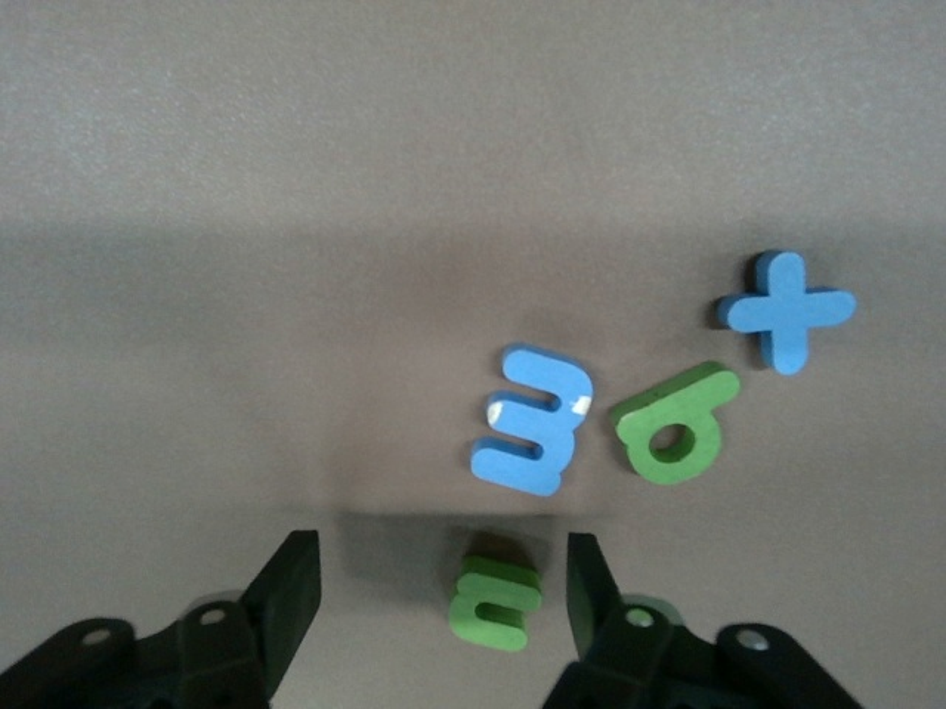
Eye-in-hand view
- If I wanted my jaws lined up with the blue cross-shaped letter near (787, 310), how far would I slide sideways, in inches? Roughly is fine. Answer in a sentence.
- With respect to the gripper tips, the lateral displacement of the blue cross-shaped letter near (787, 310) is 3 in right.
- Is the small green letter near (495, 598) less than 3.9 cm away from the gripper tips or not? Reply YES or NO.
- YES.
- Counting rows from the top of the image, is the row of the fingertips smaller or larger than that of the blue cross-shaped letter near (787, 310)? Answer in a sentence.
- The row number is larger for the fingertips.
